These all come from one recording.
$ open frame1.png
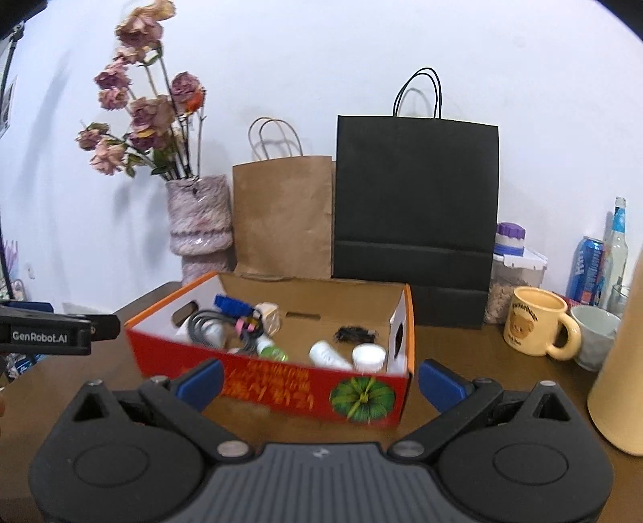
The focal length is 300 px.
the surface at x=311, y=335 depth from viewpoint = 43.8 centimeters.
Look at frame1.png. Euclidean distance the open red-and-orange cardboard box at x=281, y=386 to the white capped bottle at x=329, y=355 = 8.8 centimeters.
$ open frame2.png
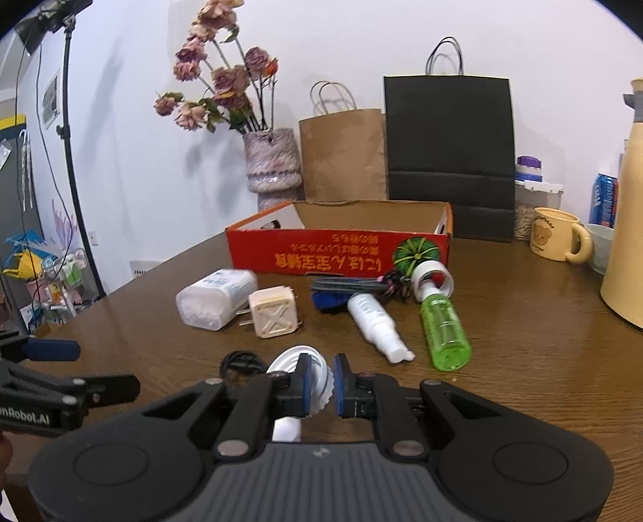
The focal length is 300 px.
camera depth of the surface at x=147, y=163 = 91.3 centimeters.
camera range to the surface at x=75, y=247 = 139.8 centimeters.
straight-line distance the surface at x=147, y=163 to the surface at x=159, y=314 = 86.9 centimeters.
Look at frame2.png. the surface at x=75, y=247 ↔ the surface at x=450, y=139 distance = 202.8 centimeters.
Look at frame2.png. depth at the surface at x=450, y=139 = 46.9 centimeters.
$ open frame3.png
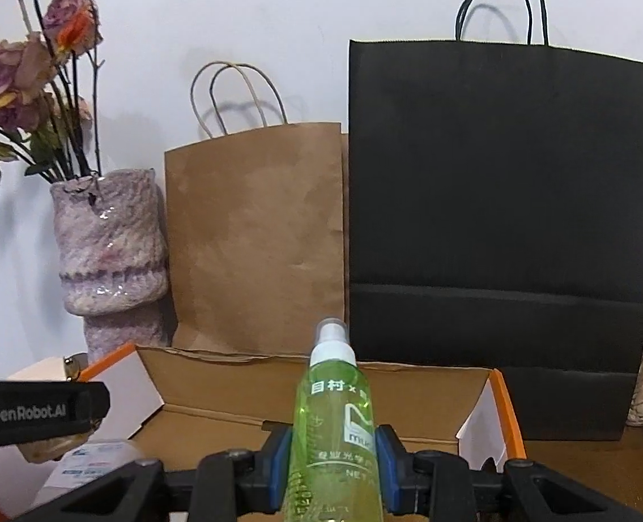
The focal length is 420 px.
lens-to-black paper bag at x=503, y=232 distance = 29.5 centimeters.
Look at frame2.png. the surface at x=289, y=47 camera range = 57.1 centimeters.
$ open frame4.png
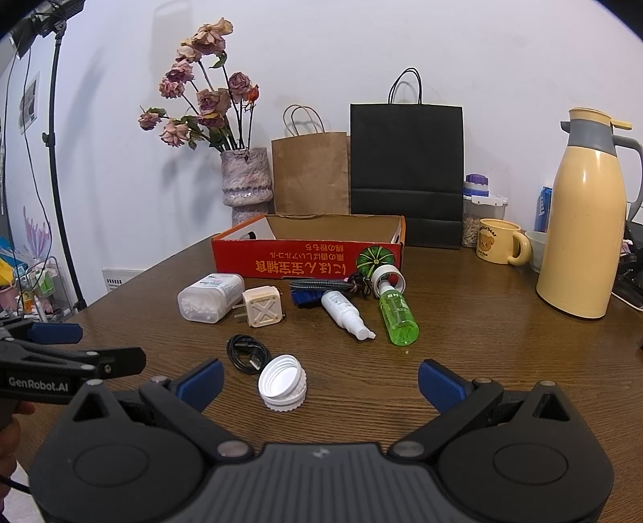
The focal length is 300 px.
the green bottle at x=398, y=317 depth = 31.2 centimeters.
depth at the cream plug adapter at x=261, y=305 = 35.4 centimeters.
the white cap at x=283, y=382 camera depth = 23.3 centimeters.
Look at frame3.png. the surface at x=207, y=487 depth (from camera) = 7.2 centimeters.
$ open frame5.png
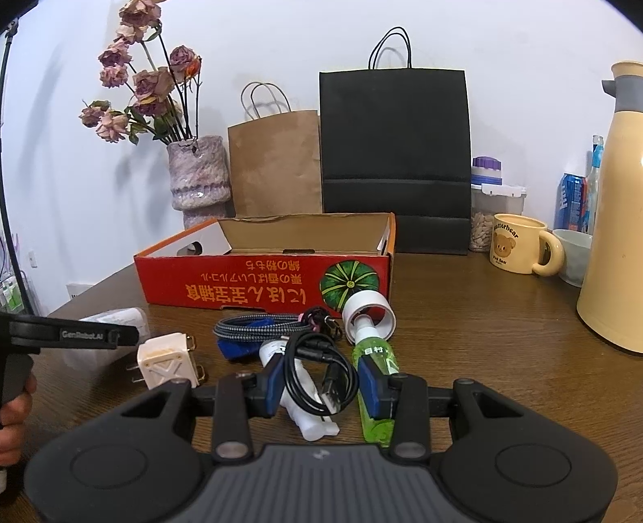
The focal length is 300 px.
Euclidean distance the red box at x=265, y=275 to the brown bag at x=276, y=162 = 33.1 centimeters.
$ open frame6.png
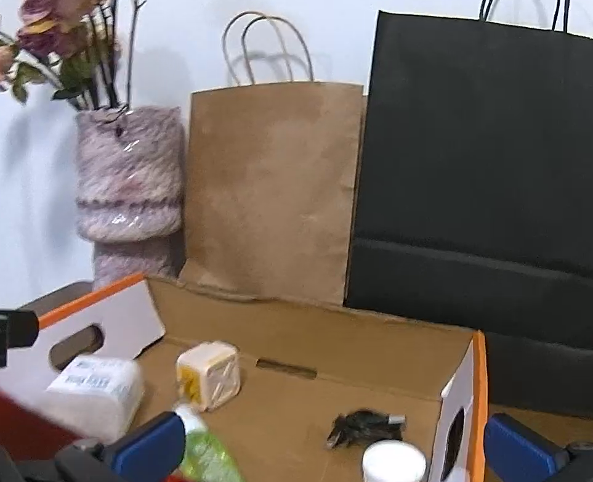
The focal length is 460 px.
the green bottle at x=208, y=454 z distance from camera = 24.3 centimeters.
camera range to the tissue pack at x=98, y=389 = 28.0 centimeters.
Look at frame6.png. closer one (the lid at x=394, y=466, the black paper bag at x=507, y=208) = The lid.
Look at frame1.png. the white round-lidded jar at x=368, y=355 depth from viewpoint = 35.5 centimeters.
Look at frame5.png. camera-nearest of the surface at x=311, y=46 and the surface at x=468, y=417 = The surface at x=468, y=417.
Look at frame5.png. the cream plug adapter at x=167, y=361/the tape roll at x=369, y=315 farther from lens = The tape roll.
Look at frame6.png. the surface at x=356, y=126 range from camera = 43.0 centimeters.
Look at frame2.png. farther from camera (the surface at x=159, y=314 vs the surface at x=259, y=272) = The surface at x=259, y=272.
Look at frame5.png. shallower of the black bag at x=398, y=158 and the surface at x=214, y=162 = The black bag at x=398, y=158.
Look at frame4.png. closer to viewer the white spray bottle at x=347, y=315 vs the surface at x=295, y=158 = The white spray bottle at x=347, y=315.
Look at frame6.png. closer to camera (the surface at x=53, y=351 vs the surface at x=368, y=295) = The surface at x=53, y=351.
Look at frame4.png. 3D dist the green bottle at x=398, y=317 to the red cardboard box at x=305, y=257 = 20.5 centimeters.
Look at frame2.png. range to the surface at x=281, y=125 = 68.5 centimeters.
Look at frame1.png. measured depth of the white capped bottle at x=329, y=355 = 34.0 centimeters.
